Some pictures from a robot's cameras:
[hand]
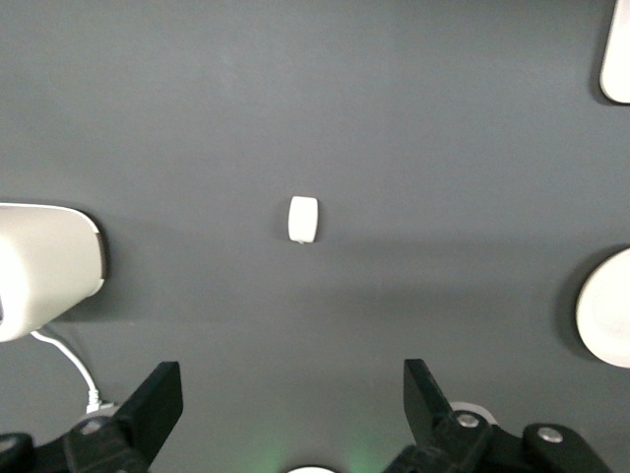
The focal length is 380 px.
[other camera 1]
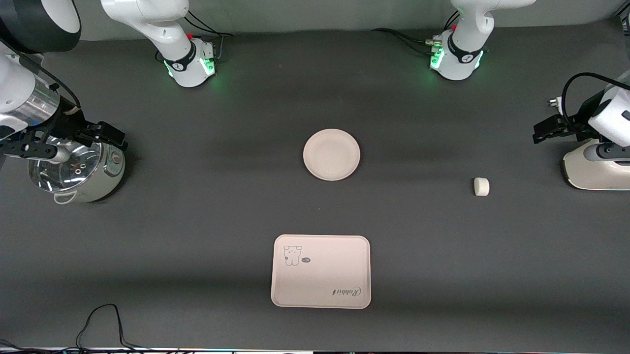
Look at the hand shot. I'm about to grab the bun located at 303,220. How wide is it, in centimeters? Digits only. 4
